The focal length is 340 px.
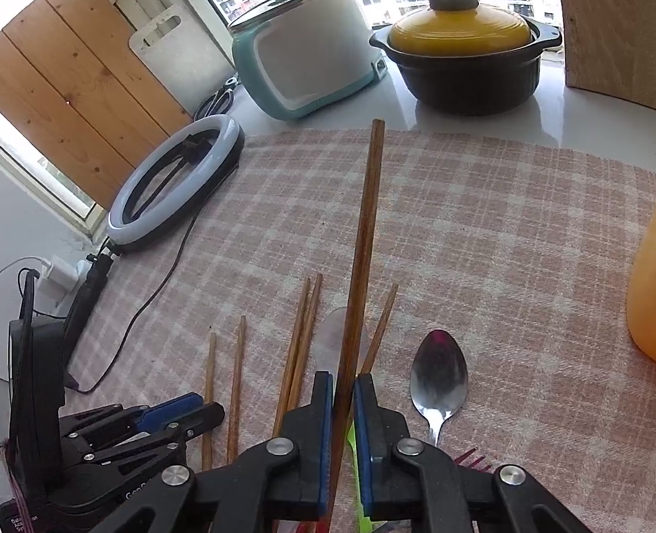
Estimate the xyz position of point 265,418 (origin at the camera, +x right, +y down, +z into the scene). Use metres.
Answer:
(-0.044, 0.104, 0.211)

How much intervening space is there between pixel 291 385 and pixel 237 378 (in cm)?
4.9

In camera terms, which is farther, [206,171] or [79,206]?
[79,206]

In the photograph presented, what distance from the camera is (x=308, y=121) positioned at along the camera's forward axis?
397 millimetres

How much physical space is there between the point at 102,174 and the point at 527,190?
602mm

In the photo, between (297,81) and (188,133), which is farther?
(188,133)

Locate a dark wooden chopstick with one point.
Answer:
[367,236]

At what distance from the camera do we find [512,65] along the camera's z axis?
21.7 centimetres

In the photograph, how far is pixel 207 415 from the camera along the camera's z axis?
0.683ft

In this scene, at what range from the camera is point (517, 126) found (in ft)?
0.86

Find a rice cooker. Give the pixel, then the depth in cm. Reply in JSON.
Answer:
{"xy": [302, 56], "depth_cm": 33.1}

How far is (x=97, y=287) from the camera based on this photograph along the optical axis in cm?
39.9

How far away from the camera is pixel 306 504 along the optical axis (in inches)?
2.41

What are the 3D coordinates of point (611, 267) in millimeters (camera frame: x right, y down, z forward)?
(187, -4, 163)

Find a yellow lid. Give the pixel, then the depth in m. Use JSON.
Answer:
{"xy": [461, 32], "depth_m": 0.223}

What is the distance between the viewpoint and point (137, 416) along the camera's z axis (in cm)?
19.7

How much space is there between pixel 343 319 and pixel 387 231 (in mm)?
77

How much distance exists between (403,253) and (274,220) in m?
0.13

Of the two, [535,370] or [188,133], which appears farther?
[188,133]

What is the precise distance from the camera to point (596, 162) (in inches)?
8.05
